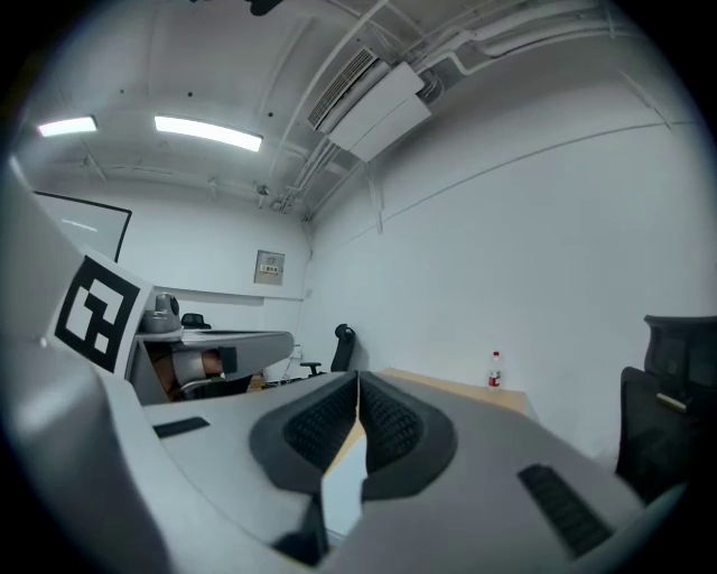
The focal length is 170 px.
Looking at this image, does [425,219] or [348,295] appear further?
[348,295]

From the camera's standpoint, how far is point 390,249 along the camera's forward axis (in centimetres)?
157.3

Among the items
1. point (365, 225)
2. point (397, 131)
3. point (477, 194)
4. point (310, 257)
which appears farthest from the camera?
point (310, 257)

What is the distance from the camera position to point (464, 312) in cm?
99.5

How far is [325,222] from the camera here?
2755 mm

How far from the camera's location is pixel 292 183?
8.004 ft

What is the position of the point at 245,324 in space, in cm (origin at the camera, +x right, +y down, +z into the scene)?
(-182.6, 59.7, 234.9)

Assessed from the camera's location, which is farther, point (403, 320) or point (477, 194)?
point (403, 320)

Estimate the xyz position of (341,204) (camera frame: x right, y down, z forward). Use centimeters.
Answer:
(-30.5, -126.1, 242.6)

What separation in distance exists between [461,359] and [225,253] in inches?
125.52

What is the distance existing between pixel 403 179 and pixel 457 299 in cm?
128.9

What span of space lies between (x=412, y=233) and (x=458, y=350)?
984mm

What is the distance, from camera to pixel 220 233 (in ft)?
7.070

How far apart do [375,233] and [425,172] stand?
780 millimetres

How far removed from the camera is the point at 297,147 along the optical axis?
174.0cm

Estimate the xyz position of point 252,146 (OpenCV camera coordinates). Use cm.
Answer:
(-113.6, -147.5, 128.2)

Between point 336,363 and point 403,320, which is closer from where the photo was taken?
point 403,320

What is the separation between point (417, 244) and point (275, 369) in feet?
9.344

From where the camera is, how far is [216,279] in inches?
82.74

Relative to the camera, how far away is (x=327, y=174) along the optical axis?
2.316 metres

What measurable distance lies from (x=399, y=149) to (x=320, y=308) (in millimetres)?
2351

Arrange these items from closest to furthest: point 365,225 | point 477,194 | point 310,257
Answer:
point 477,194
point 365,225
point 310,257

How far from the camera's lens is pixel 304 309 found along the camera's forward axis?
2989mm
